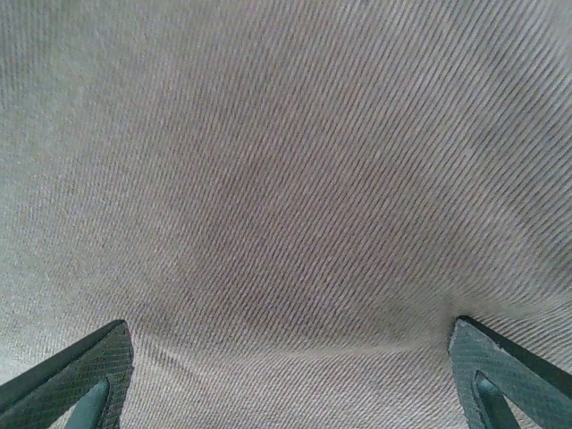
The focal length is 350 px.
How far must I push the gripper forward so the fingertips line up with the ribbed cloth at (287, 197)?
0.6 in
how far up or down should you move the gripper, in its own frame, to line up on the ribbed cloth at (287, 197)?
up by 1.4 in
